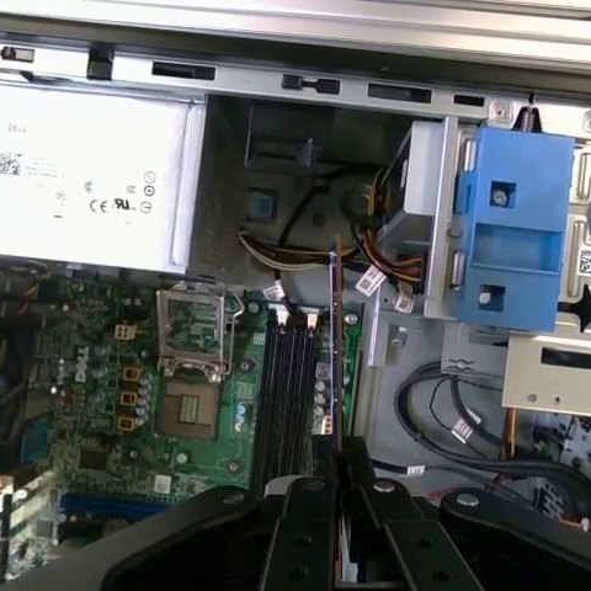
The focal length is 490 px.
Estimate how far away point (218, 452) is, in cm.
35.7
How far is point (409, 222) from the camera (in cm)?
23.1
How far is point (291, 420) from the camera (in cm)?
35.0
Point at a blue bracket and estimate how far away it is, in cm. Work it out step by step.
Pixel: (512, 197)
Edges: (498, 326), (519, 132)
Size in pixels = sqrt((519 - 498)^2 + (326 - 132)^2) = 195 px
Real size: about 8.0 cm
Distance = focal length * real size / size in pixels = 490 * 8.0 / 195 = 20.1 cm
